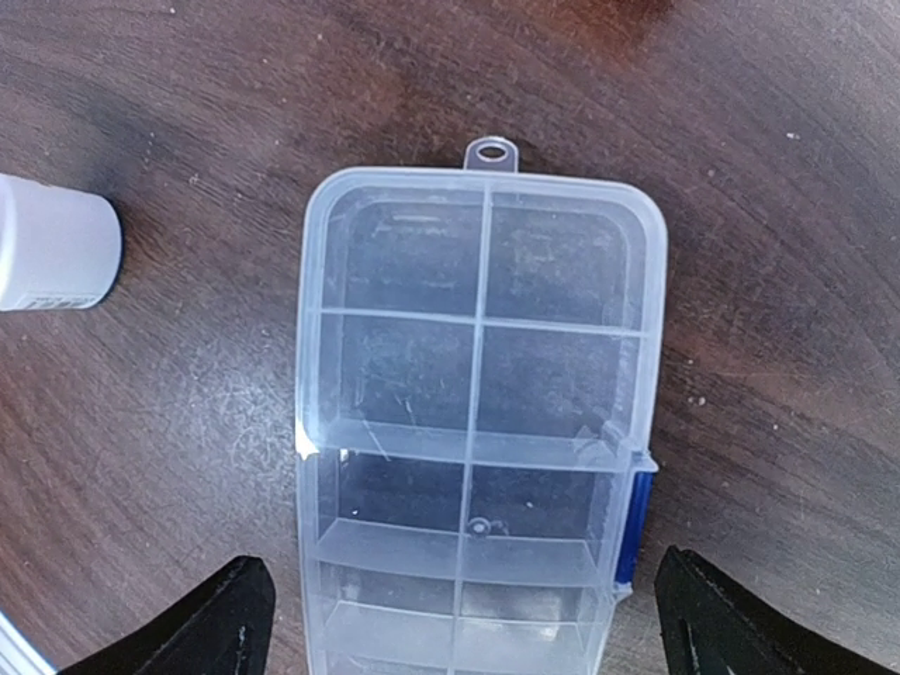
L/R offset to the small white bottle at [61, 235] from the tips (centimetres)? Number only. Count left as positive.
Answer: 9.7
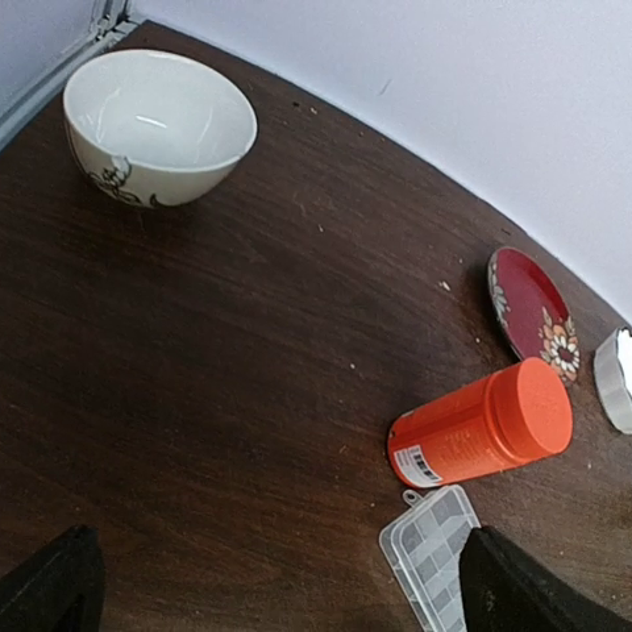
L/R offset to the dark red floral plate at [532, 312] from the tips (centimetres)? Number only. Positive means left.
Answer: -26.0
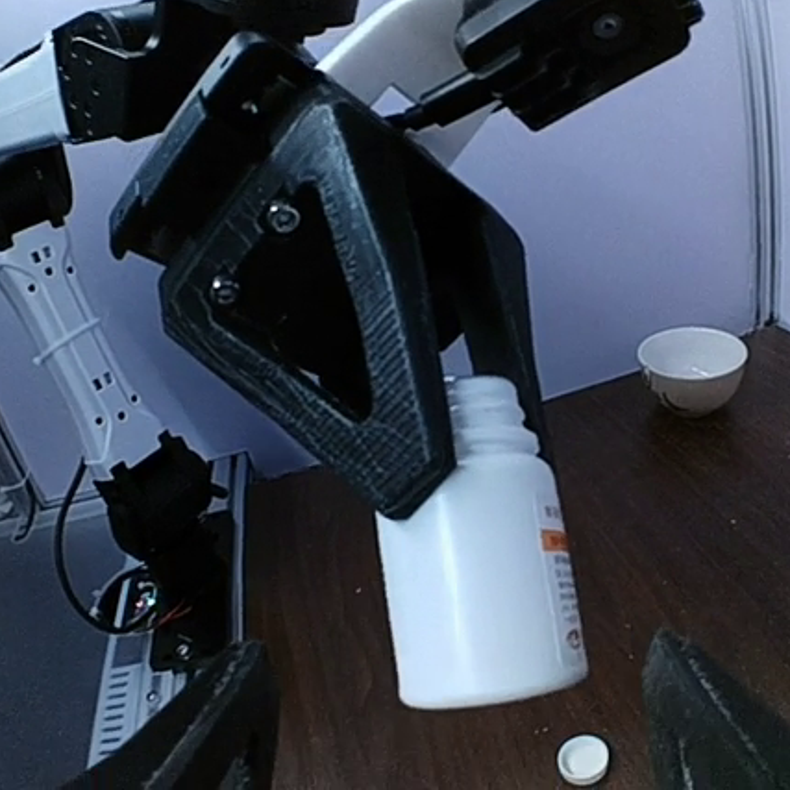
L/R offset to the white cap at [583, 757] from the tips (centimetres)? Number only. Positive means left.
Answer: -7.7
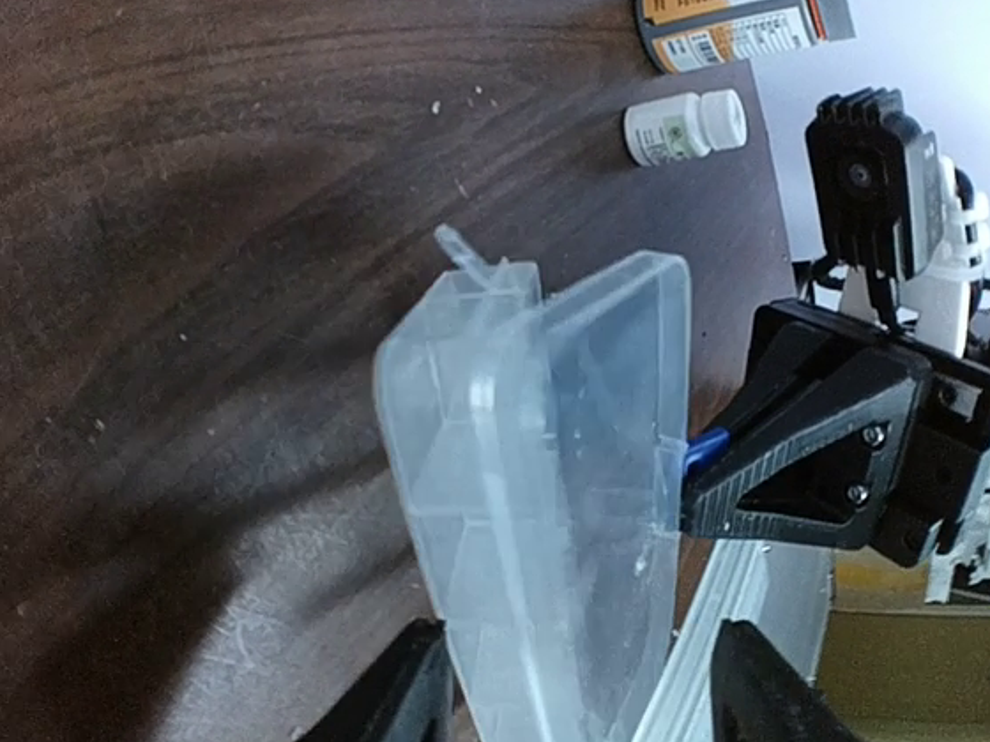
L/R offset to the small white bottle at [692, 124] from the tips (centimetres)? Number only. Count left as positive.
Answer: -4.6
